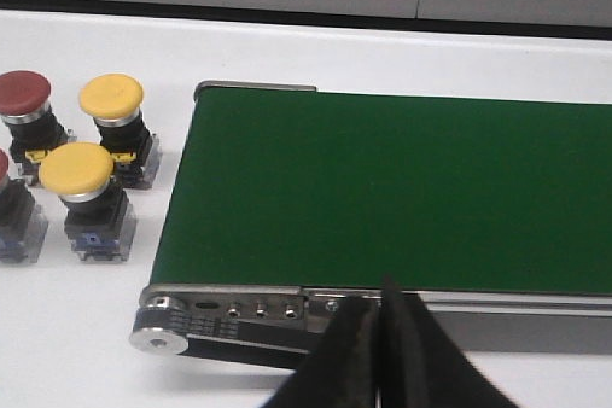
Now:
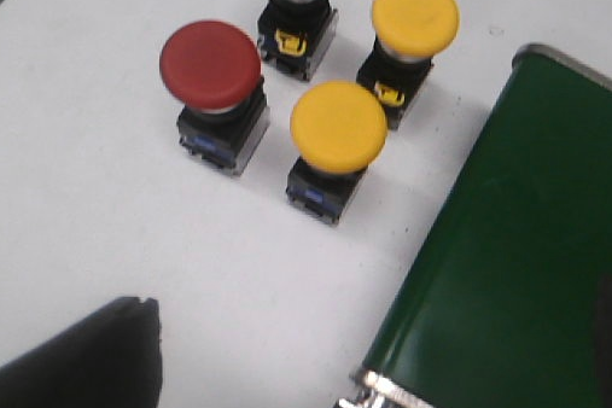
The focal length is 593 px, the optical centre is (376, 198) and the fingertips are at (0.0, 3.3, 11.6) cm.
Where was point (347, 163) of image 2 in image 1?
[91, 183]
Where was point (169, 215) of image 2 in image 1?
out of view
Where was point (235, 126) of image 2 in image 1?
[10, 215]
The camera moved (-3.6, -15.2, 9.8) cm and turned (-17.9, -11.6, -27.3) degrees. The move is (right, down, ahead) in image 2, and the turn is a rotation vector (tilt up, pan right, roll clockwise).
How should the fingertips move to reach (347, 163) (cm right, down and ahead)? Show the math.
In image 1: (91, 183)
Lens distortion: small
With the camera's turn undone = (91, 183) rotated by (17.9, 11.6, 27.3) degrees = (288, -103)
Disparity in y = -103 - 163 = -266 px
Pixels from centre = -103 - 198 = -301 px
Depth = (focal length * move down - pixels from centre * move ahead) / disparity = (593 * (-15.2) - (-301) * 9.8) / (-266) = (-9013.6 - (-2949.8)) / (-266) = -6063.8 / (-266) = 22.8 cm
Right of the camera = (x - centre x) * depth / focal length = (347 - 376) * 22.8 / 593 = -1.1 cm
Down from the camera = (y - centre y) * depth / focal length = (163 - 198) * 22.8 / 593 = -1.3 cm
Offset = (right, down, depth) - fingertips = (-1.1, -1.3, 22.8) - (0.0, 3.3, 11.6) = (-1.1, -4.6, 11.2) cm
Is that point where the fingertips would close? no
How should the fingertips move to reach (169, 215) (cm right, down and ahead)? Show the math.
In image 1: out of view, so can't triangulate
Depth ≈ 28.9 cm
Right of the camera = (x - centre x) * depth / focal length = (169 - 376) * 28.9 / 593 = -10.1 cm
Down from the camera = (y - centre y) * depth / focal length = (215 - 198) * 28.9 / 593 = 0.8 cm
Offset = (right, down, depth) - fingertips = (-10.1, 0.8, 28.9) - (0.0, 3.3, 11.6) = (-10.1, -2.5, 17.3) cm
Is that point where the fingertips would close? no
